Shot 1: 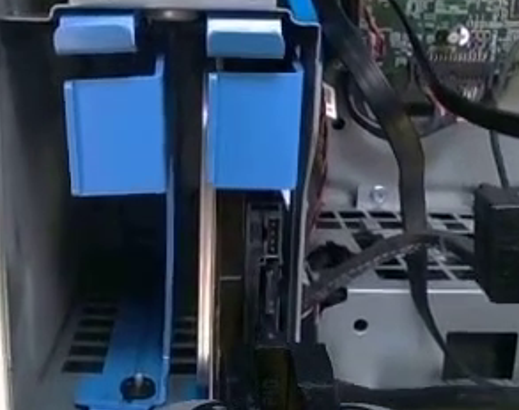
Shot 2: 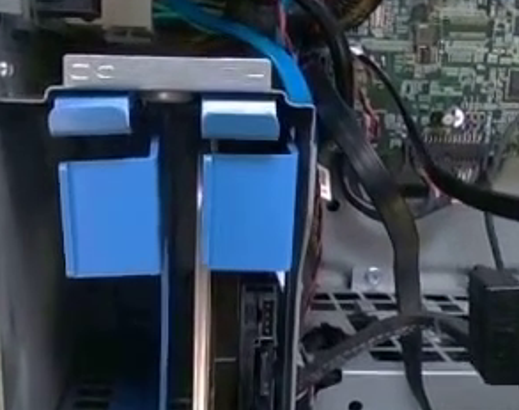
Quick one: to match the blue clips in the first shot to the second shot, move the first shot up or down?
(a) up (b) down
b
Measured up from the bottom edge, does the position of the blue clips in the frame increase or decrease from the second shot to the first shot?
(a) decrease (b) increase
b
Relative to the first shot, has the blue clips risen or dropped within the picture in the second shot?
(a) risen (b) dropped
b
